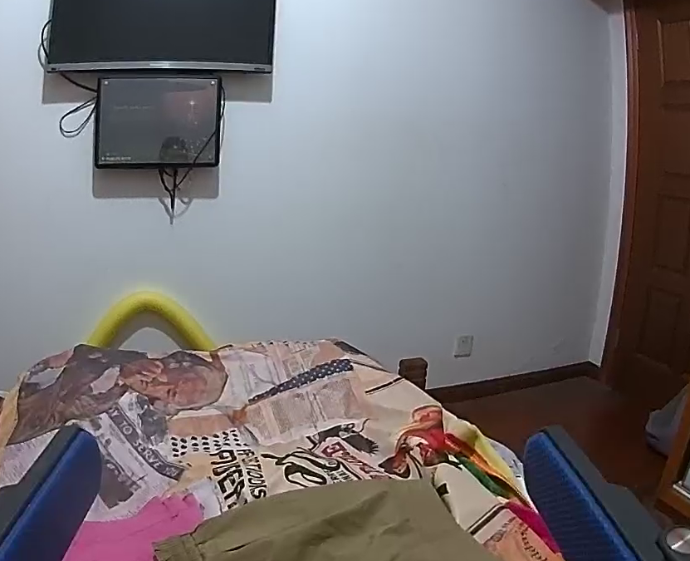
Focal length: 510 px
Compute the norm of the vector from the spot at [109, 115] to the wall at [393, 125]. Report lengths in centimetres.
Just about 99.2 centimetres.
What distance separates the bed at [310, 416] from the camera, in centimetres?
I'd say 84.9 centimetres.
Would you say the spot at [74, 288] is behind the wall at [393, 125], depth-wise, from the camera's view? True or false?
false
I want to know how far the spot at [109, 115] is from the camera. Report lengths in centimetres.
I'd say 136.9 centimetres.
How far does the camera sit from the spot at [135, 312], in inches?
Looks like 61.7 inches.
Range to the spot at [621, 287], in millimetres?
About 2308 millimetres from the camera.
